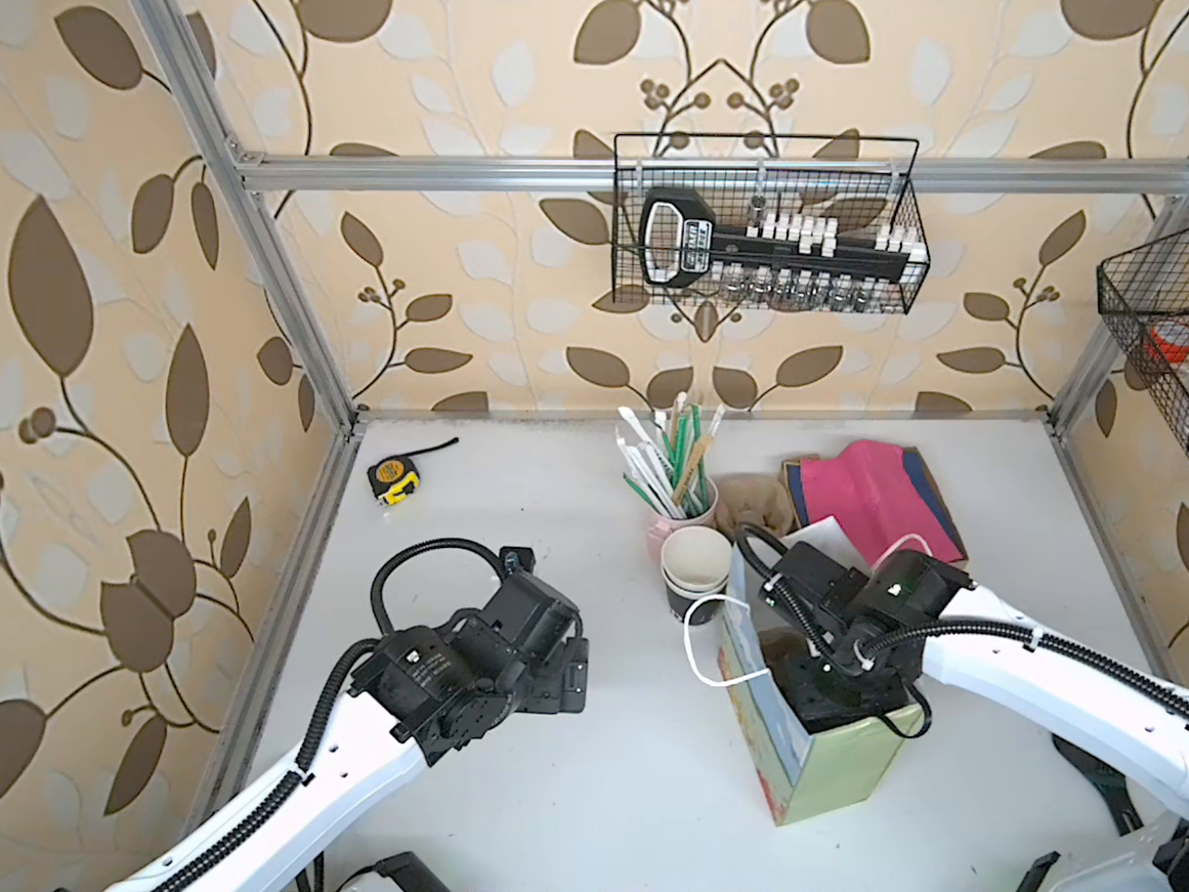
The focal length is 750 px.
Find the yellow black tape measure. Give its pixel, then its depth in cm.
(394, 479), 111.0 cm
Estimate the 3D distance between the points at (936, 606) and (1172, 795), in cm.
17.0
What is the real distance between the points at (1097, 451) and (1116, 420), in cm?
7.0
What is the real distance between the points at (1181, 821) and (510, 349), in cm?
98.5
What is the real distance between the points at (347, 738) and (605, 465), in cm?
50.0
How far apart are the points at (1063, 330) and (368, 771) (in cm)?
110.7
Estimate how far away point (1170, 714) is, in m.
0.451
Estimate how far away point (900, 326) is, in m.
1.128
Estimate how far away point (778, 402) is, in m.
1.243
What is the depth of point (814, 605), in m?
0.604
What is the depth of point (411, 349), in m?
1.175
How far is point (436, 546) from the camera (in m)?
0.699
